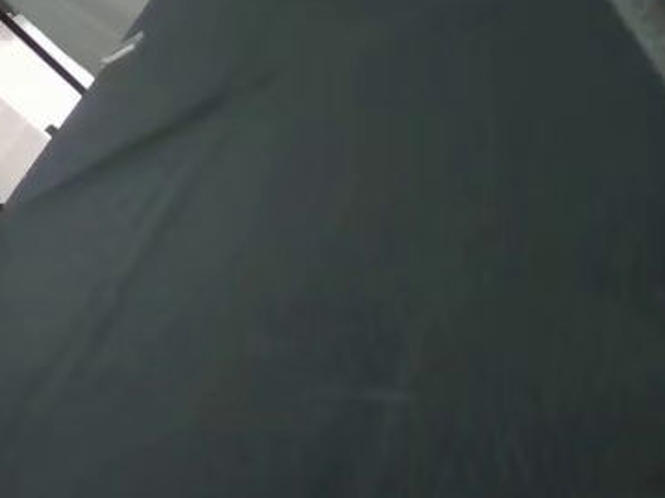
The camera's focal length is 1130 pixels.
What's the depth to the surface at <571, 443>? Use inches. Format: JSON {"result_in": 11.1}
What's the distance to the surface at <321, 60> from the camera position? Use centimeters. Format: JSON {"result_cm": 59.6}
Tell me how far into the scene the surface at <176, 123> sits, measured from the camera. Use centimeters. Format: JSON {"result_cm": 68.9}
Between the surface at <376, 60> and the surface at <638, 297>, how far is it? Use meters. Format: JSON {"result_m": 0.269}
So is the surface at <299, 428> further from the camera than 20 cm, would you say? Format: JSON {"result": true}
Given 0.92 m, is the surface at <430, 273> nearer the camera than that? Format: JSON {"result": true}
